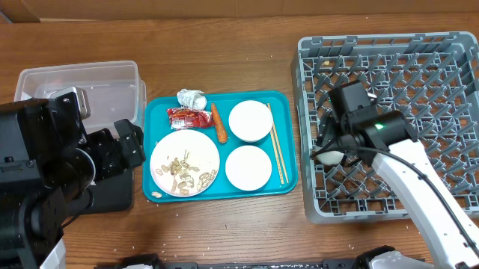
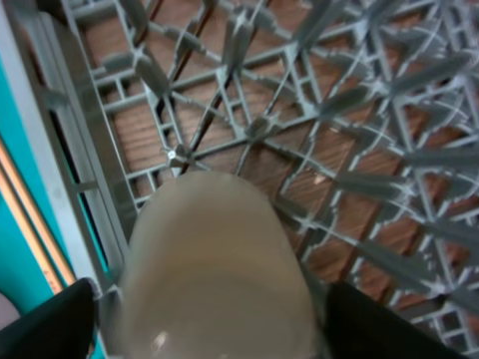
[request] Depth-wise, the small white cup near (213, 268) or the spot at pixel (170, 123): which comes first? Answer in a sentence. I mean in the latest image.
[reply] It's the small white cup near (213, 268).
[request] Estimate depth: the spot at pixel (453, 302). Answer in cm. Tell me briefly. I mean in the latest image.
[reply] 25.7 cm.
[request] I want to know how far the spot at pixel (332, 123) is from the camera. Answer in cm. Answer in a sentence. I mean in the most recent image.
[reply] It's about 24.5 cm away.
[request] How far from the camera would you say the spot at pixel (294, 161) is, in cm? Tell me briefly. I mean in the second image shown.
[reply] Roughly 24.9 cm.
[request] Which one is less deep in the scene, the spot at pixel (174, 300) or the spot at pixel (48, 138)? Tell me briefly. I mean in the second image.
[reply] The spot at pixel (174, 300).
